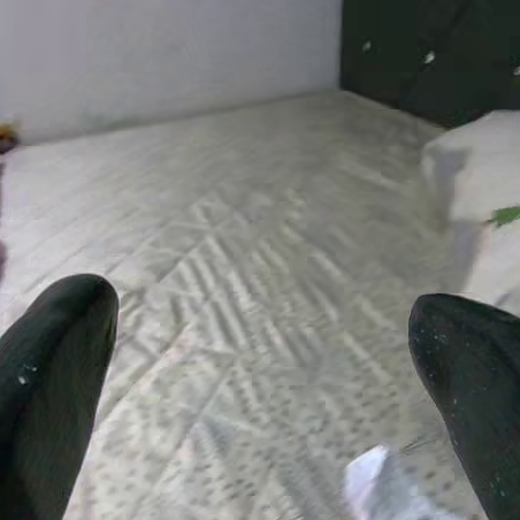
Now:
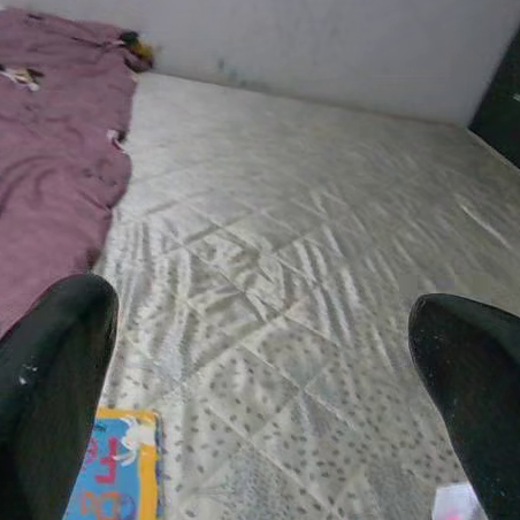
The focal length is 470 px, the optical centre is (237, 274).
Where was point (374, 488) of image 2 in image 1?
[287, 489]
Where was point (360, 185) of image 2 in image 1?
[240, 182]
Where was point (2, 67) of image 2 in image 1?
out of view
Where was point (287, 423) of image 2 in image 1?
[189, 456]
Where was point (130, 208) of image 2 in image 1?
[9, 292]
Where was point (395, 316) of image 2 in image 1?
[288, 301]
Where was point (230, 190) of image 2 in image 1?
[108, 236]
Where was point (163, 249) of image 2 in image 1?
hidden
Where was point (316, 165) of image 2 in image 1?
[194, 178]
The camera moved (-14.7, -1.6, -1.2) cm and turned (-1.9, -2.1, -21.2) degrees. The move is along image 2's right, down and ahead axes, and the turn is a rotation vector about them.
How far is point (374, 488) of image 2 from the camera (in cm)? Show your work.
In image 1: (287, 489)
Lens distortion: small
With the camera's turn undone = (287, 489) rotated by (1.9, 2.1, 21.2) degrees = (226, 478)
Disparity in x = 226 - 374 = -148 px
Pixels from centre = 226 - 237 = -11 px
Depth = (focal length × move right - pixels from centre × move ahead) / disparity = (470 × (-14.7) - (-11) × (-1.2)) / (-148) = (-6909 - 13.2) / (-148) = -6922.2 / (-148) = 46.8 cm
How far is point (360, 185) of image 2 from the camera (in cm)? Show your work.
In image 1: (240, 182)
Lens distortion: small
With the camera's turn undone = (240, 182) rotated by (1.9, 2.1, 21.2) degrees = (293, 176)
Disparity in x = 293 - 360 = -67 px
Pixels from centre = 293 - 237 = 56 px
Depth = (focal length × move right - pixels from centre × move ahead) / disparity = (470 × (-14.7) - 56 × (-1.2)) / (-67) = (-6909 - (-67.2)) / (-67) = -6841.8 / (-67) = 102.1 cm
